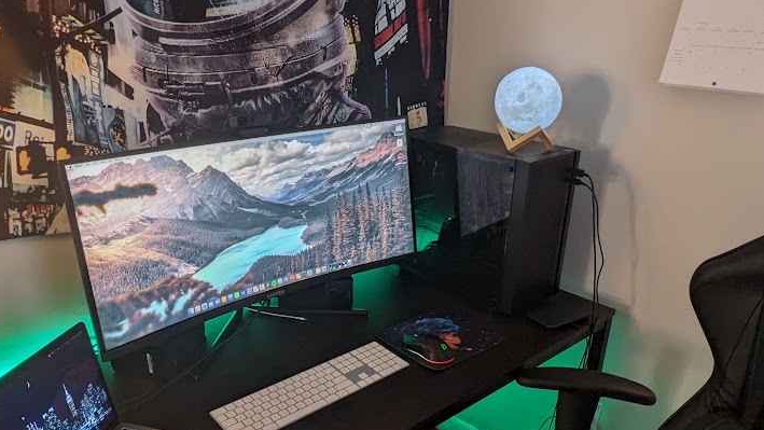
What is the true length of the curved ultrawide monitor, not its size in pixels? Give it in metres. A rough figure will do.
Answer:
About 0.7 meters
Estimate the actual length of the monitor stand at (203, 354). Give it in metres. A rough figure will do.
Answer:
About 0.5 meters
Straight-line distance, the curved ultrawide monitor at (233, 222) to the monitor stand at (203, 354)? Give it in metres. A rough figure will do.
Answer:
About 0.3 meters
